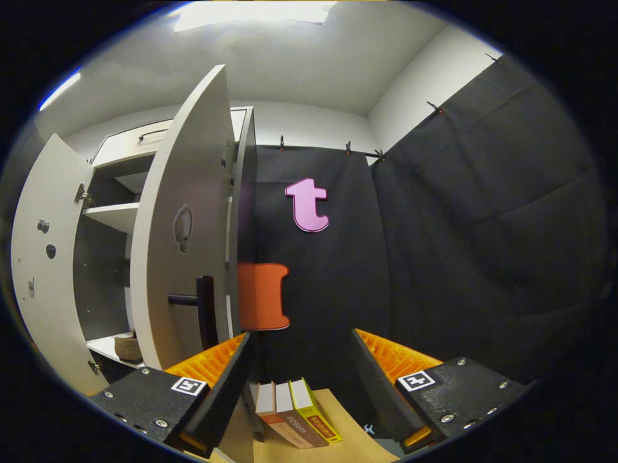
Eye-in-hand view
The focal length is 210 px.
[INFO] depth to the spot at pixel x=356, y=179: 98.6 cm
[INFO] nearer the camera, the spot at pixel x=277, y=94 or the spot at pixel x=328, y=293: the spot at pixel x=328, y=293
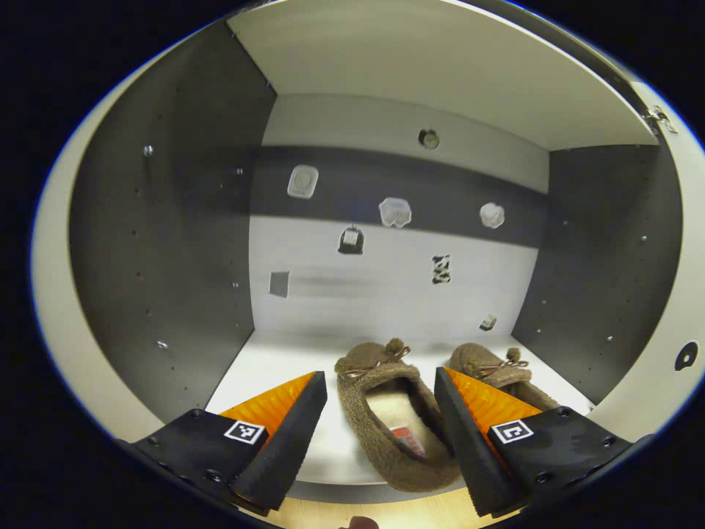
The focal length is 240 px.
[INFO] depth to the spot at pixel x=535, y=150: 28.8 cm
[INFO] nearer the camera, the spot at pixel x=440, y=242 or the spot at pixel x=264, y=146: the spot at pixel x=264, y=146
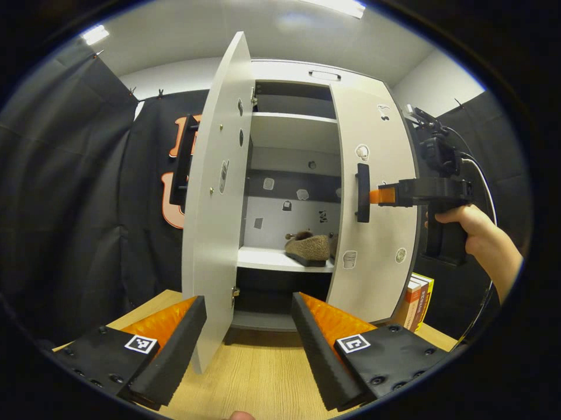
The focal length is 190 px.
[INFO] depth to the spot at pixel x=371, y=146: 45.2 cm
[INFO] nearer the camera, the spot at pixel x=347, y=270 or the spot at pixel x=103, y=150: the spot at pixel x=347, y=270
